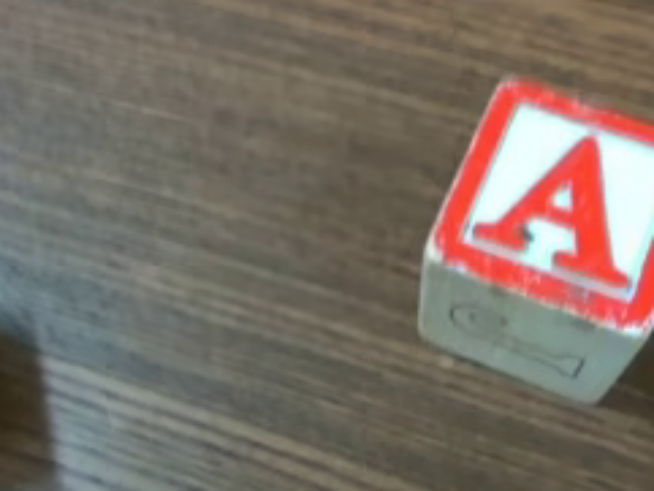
What's the camera's distance to point (370, 419)?
Options: 5.4 cm | 13.3 cm | 8.5 cm | 20.9 cm
-> 13.3 cm
How far is point (538, 153) from where the picture was taken?
Options: 18.6 cm | 11.6 cm | 4.5 cm | 7.2 cm
-> 11.6 cm
Tell me the distance from the viewpoint to point (177, 123).
Options: 4.0 cm | 8.0 cm | 2.0 cm | 16.0 cm
-> 16.0 cm
please estimate depth for point (416, 481)
Options: 19.4 cm | 12.9 cm
-> 12.9 cm
Which is further into the scene, point (492, 231) or point (82, 286)?
Options: point (82, 286) | point (492, 231)
-> point (82, 286)
Range to point (457, 440)?
Options: 25.3 cm | 13.1 cm
-> 13.1 cm
how far apart point (82, 286) and point (177, 123)
Options: 3.4 cm | 2.2 cm | 5.3 cm
-> 3.4 cm
